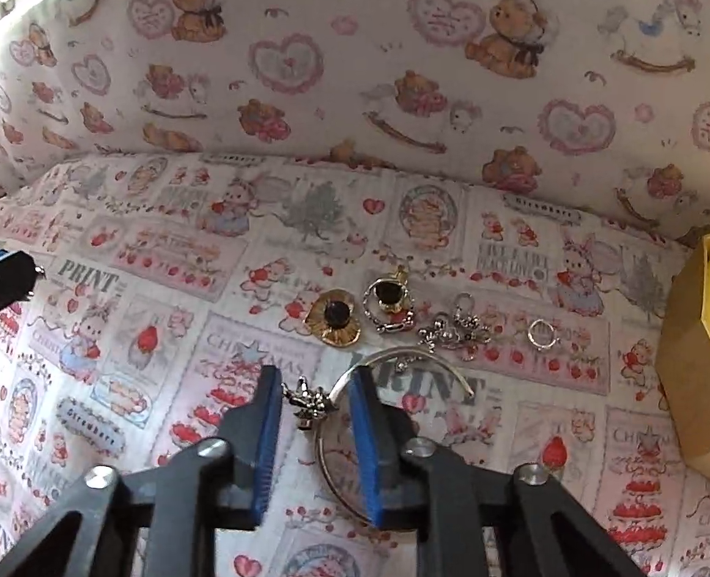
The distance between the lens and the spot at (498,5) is 97 mm.
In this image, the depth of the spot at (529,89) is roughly 123 mm.
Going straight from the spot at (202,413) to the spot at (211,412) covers 4 mm.
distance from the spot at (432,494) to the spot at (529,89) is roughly 144 mm
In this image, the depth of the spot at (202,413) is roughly 133 mm.
